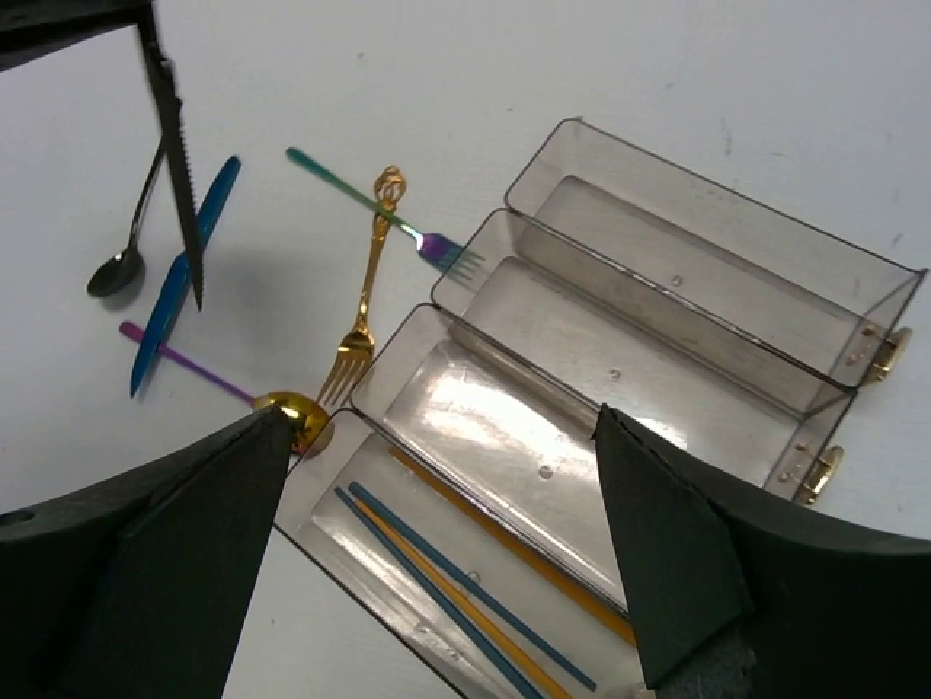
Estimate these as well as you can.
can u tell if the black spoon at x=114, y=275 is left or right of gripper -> left
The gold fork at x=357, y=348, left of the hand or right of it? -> The answer is left.
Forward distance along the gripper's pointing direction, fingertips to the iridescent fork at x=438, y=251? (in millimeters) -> The iridescent fork at x=438, y=251: 248 millimeters.
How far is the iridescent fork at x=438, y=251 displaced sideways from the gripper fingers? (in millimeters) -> For the iridescent fork at x=438, y=251: 16 millimeters left.
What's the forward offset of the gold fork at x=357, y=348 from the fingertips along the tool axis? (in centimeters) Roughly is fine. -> 18 centimeters ahead.
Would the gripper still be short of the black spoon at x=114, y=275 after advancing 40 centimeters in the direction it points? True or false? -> False
